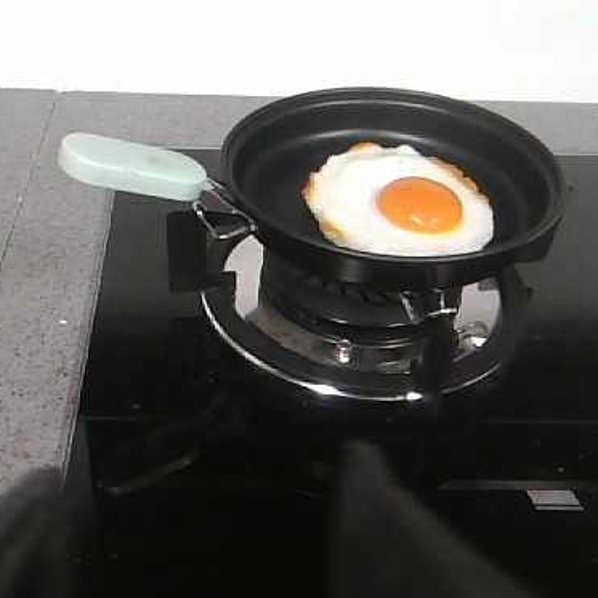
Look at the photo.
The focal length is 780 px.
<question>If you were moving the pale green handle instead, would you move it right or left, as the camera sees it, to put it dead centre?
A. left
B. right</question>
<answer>B</answer>
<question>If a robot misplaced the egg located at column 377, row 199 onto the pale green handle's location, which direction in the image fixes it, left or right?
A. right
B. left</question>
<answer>A</answer>
